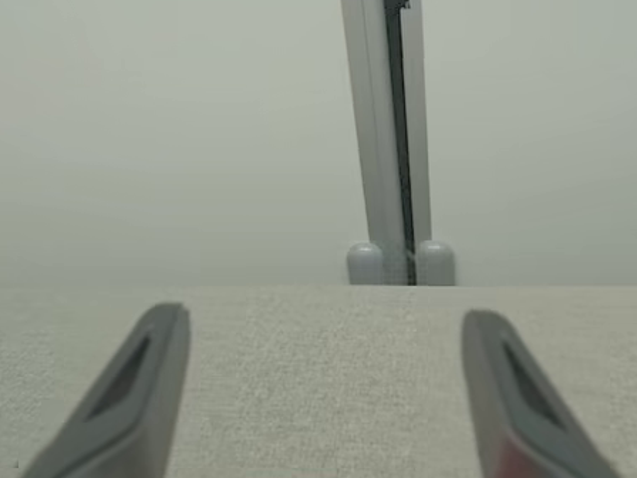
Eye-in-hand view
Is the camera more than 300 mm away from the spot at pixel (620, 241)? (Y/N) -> Y.
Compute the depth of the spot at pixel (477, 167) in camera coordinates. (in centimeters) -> About 64.7 cm.
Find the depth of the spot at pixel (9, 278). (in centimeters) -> About 84.0 cm.
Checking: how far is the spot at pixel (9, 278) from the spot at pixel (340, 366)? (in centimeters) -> About 63.2 cm.
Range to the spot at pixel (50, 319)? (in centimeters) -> About 43.1 cm.
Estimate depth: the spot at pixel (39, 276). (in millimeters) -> About 823 mm.
